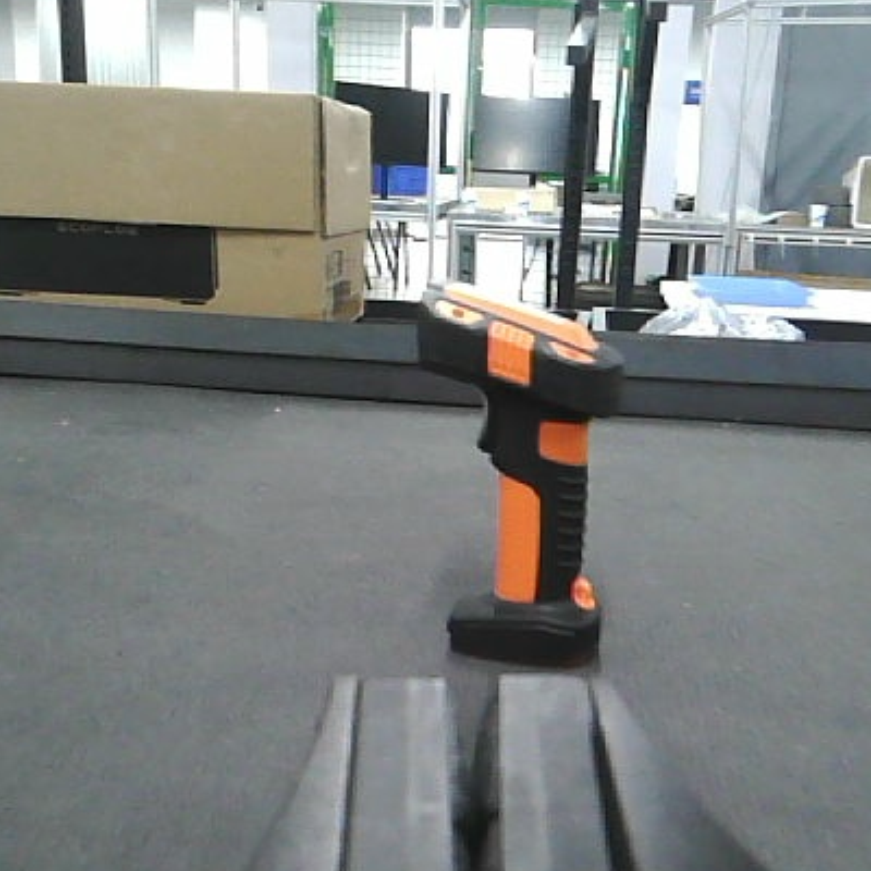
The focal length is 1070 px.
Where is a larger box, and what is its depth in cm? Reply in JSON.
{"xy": [221, 203], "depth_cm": 104.9}
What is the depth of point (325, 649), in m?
0.545
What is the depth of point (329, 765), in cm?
9.9
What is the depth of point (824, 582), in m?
0.651
